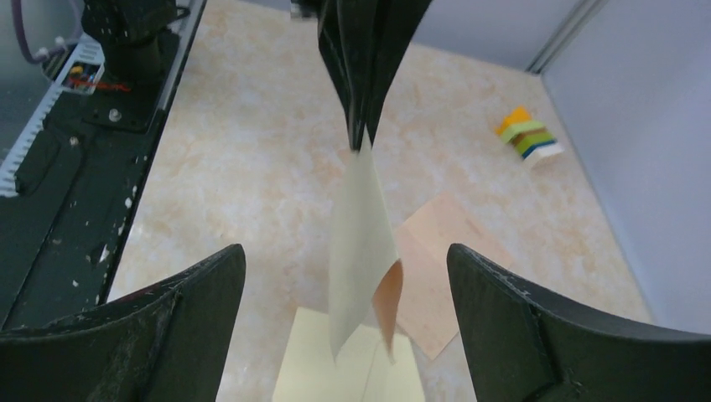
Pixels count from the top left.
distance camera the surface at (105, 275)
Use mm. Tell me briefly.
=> The surface at (105, 275) lies at roughly 351 millimetres from the camera.
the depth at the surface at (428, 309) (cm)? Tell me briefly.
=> The distance from the camera to the surface at (428, 309) is 43.0 centimetres.
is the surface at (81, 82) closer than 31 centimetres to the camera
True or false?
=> false
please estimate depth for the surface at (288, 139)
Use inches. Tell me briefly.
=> The surface at (288, 139) lies at roughly 20.0 inches from the camera.
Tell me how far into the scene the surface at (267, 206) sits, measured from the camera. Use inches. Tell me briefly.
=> The distance between the lens and the surface at (267, 206) is 17.5 inches.
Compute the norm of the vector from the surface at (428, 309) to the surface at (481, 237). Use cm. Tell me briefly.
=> As the crow flies, the surface at (428, 309) to the surface at (481, 237) is 14.7 centimetres.
